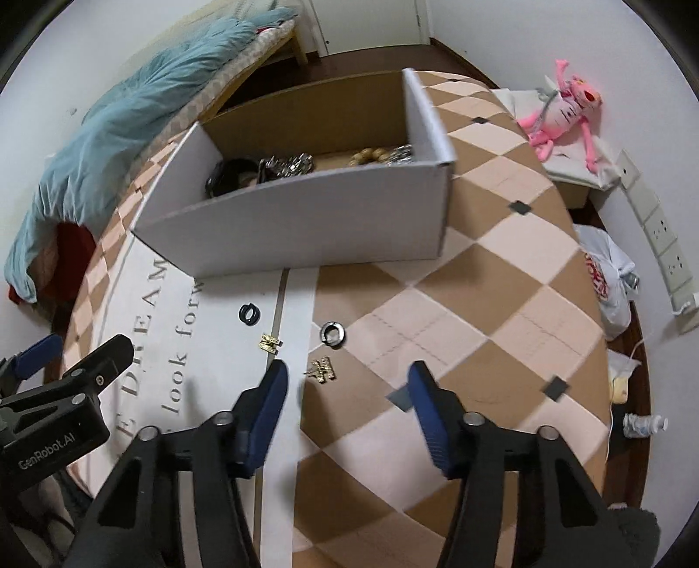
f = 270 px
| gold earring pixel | <321, 371> |
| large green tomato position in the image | no large green tomato in view |
